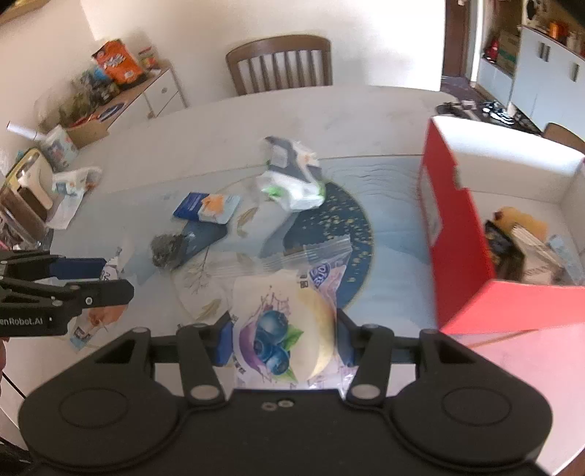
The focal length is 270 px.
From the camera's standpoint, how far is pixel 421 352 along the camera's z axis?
2.89 inches

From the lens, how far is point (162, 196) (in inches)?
16.18

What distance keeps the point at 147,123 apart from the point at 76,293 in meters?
0.670

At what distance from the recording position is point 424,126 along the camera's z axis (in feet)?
1.370

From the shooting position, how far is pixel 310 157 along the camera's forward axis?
1.201 ft

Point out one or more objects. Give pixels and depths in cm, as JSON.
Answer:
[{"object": "blueberry bun packet", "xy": [289, 330], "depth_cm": 11.3}, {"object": "red box", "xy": [457, 234], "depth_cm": 19.9}, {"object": "pale wrappers", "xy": [293, 175], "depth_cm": 29.4}]

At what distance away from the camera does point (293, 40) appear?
894 mm

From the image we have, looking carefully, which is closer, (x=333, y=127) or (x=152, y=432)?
(x=152, y=432)

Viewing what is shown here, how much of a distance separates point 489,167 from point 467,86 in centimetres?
293.2

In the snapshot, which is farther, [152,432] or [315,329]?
[315,329]

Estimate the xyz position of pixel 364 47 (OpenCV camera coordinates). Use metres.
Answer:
(0.350, -0.907, 0.930)

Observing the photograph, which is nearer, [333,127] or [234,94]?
[333,127]

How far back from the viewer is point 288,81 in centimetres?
108.5

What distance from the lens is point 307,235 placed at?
317 mm

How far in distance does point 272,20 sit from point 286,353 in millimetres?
1262

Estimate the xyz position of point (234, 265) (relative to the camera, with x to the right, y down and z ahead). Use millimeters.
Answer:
(-60, 17, 310)

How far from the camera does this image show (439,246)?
246 millimetres

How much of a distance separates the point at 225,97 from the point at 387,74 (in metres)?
0.794
